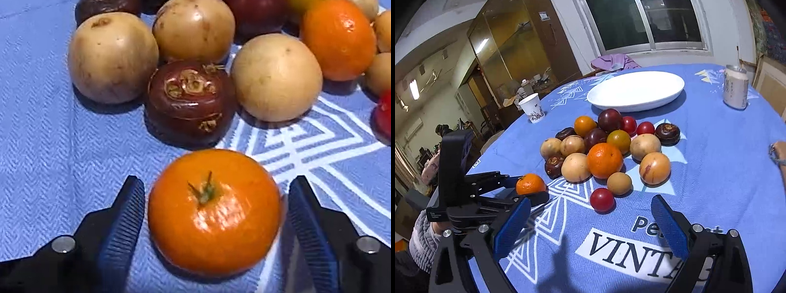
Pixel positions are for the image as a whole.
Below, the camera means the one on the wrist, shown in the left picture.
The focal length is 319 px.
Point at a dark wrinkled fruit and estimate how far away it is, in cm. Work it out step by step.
Position in the image: (190, 100)
Opposite edges: (147, 92), (233, 113)
Apparent size = sqrt((233 - 147)**2 + (113 - 92)**2) = 89 px
Actual size ~ 3.9 cm
Depth = focal length * actual size / apparent size = 319 * 3.9 / 89 = 14.0 cm
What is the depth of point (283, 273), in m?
0.110
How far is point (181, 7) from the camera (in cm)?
15.2
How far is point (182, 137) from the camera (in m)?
0.136
